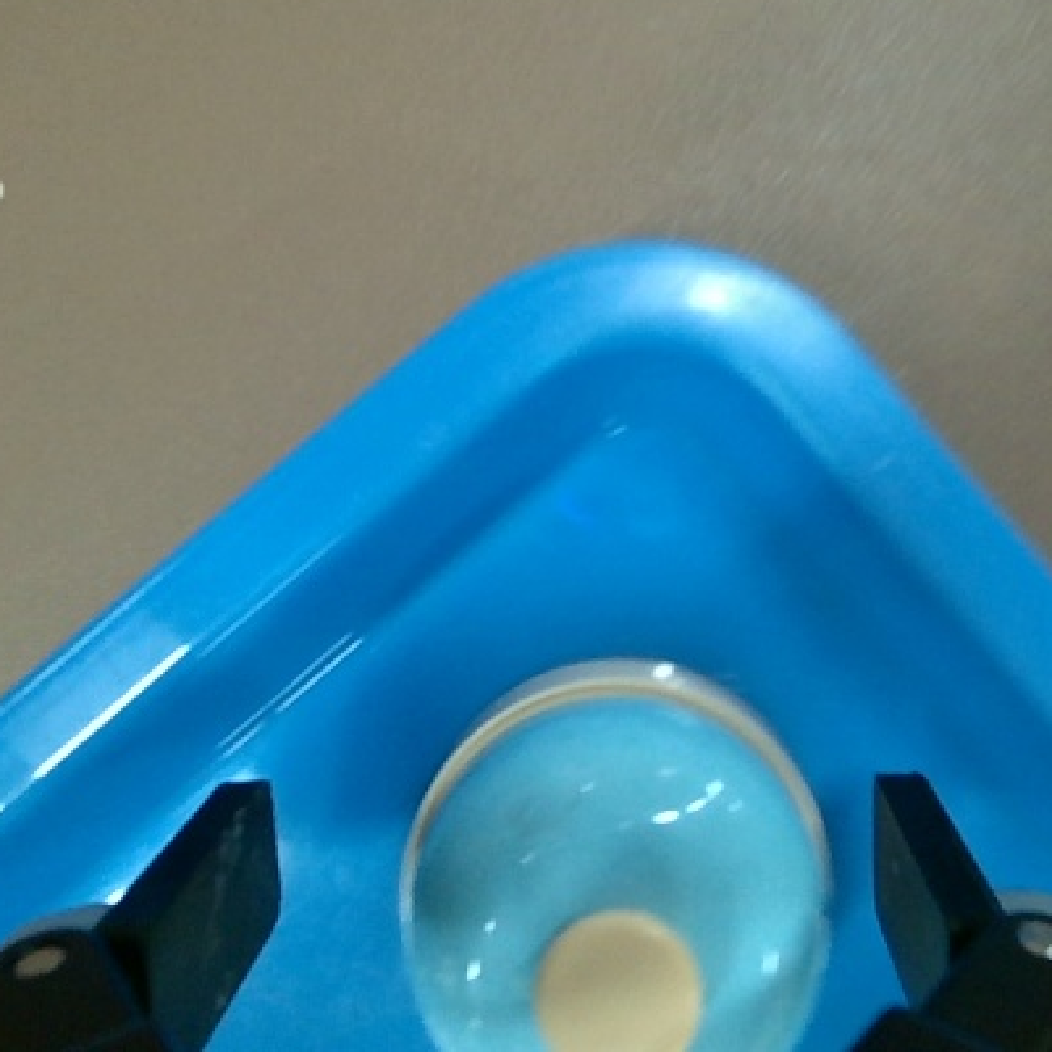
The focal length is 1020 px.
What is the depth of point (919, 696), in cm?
15.9
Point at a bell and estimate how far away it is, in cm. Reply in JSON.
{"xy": [617, 869], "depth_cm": 12.6}
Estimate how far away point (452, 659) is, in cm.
16.5
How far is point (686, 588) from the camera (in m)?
0.17
